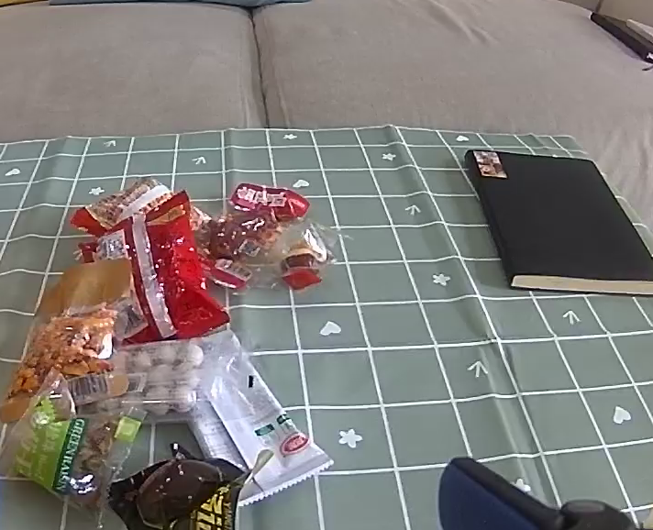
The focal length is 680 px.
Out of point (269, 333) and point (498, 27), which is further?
point (498, 27)

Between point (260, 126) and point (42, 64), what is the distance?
0.320 m

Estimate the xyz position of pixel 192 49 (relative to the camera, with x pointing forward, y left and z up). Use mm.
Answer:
(879, 173, 291)

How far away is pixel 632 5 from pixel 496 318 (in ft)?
3.438

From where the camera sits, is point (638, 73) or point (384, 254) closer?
point (384, 254)

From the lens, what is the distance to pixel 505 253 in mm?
543

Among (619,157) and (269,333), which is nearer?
(269,333)

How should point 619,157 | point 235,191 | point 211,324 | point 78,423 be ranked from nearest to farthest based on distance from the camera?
point 78,423 → point 211,324 → point 235,191 → point 619,157

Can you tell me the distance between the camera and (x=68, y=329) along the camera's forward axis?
409mm

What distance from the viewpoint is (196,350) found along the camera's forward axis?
0.415 metres

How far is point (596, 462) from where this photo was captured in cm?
39.4

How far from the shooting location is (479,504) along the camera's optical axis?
11.4cm

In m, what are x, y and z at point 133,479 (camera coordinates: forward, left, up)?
(0.348, 0.102, -0.116)

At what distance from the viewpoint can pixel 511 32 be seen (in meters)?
0.992

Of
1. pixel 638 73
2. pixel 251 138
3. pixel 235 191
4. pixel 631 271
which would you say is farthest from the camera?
pixel 638 73

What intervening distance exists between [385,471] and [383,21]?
30.62 inches

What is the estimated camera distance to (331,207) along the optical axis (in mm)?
600

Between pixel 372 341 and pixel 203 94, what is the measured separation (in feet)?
1.461

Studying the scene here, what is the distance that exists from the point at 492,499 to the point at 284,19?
96.2cm

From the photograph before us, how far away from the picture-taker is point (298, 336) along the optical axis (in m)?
0.466

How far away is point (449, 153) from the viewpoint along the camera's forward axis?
27.24 inches

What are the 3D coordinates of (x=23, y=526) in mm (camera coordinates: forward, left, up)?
(327, 161, -142)

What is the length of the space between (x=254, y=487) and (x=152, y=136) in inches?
17.63
